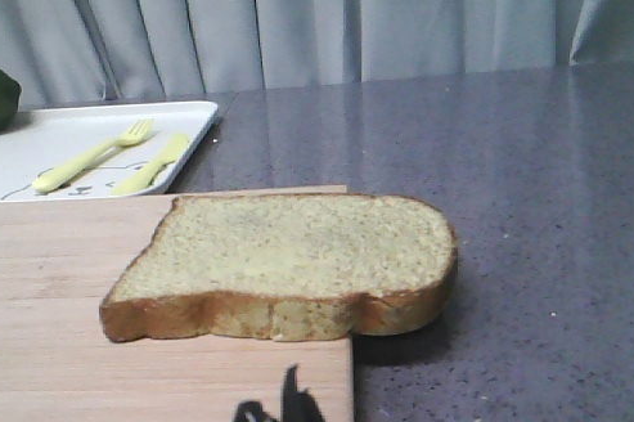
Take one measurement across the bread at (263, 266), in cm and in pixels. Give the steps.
Real span ≈ 13.8 cm
Edge pixels: (127, 268), (455, 265)
Span in pixels = √((455 - 127)² + (268 - 265)²) = 328 px
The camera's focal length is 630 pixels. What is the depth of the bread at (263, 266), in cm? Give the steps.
Depth = focal length × real span / span in pixels = 630 × 13.8 / 328 = 26.5 cm
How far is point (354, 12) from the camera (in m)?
0.689
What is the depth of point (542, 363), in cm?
24.6
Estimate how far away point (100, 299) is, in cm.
29.1
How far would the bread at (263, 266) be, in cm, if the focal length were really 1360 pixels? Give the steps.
Depth = focal length × real span / span in pixels = 1360 × 13.8 / 328 = 57.2 cm
